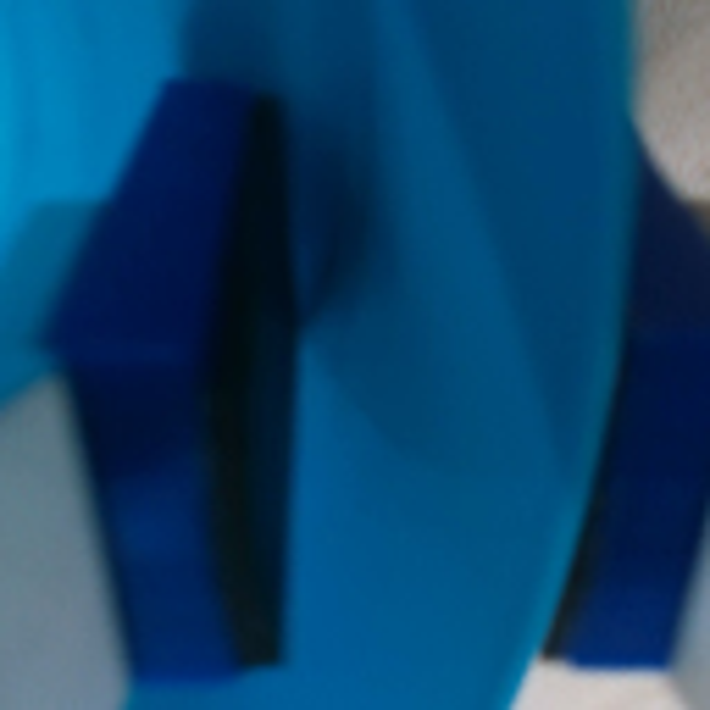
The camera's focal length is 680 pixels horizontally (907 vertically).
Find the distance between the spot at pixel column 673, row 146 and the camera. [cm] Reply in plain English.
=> Seen from the camera, the spot at pixel column 673, row 146 lies at a depth of 8.1 centimeters.
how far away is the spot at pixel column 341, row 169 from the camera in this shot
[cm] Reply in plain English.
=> Looking through the camera, the spot at pixel column 341, row 169 is about 7.6 centimeters away.
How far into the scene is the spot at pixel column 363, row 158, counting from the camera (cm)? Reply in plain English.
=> The range from the camera to the spot at pixel column 363, row 158 is 7.4 centimeters.
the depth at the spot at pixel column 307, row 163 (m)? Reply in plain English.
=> From the lens, the spot at pixel column 307, row 163 is about 0.079 meters away.
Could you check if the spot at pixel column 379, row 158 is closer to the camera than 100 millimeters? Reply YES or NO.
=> YES
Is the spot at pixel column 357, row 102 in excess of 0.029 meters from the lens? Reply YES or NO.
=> YES
